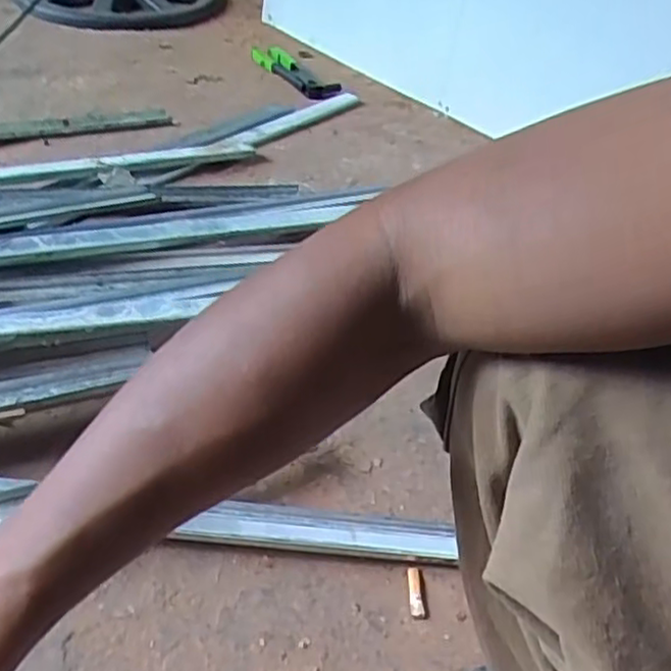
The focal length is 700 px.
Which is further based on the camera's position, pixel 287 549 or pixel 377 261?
pixel 287 549

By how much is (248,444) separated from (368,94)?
3.983 feet

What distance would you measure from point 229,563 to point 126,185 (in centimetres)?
61.4

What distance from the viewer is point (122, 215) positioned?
3.127 ft

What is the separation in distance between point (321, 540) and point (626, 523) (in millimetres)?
415

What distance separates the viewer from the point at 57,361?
2.394 feet

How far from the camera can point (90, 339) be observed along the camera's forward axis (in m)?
0.74

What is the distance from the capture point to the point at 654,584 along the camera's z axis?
0.24 m

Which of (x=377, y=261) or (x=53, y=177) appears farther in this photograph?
(x=53, y=177)

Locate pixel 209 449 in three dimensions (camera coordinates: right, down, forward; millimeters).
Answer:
(-50, 45, 274)

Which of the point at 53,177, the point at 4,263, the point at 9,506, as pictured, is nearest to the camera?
the point at 9,506

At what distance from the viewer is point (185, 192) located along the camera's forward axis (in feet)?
3.36

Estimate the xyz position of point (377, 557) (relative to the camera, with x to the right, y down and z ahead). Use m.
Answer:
(0.038, 0.200, 0.628)

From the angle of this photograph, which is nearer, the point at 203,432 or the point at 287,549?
the point at 203,432

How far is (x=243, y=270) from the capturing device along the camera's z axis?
2.969 ft

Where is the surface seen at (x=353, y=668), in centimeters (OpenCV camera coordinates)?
(1.4, 27.0, 56.4)

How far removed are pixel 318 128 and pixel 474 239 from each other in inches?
43.08

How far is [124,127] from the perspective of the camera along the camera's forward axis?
3.952 ft

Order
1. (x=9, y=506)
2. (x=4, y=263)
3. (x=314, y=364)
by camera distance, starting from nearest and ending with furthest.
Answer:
(x=314, y=364) → (x=9, y=506) → (x=4, y=263)

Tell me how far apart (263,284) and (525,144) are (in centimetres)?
11.2

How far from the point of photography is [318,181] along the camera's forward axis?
1.13 metres

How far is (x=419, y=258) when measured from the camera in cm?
25.1

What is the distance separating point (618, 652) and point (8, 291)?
75.3 cm
